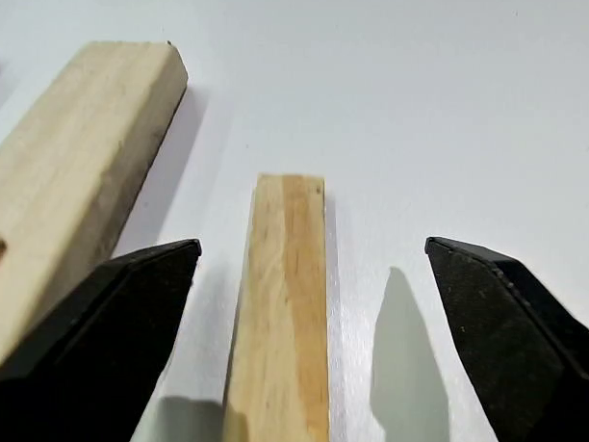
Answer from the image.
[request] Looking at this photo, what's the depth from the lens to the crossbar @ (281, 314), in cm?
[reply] approx. 9.6 centimetres
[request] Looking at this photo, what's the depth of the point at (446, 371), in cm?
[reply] approx. 10.2 centimetres
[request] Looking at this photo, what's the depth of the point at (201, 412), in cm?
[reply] approx. 9.8 centimetres
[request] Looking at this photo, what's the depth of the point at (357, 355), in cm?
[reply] approx. 10.5 centimetres
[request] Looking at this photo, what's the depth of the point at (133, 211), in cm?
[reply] approx. 13.6 centimetres
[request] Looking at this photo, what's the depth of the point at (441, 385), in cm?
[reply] approx. 10.0 centimetres
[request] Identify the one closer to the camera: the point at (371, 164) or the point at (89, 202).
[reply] the point at (89, 202)
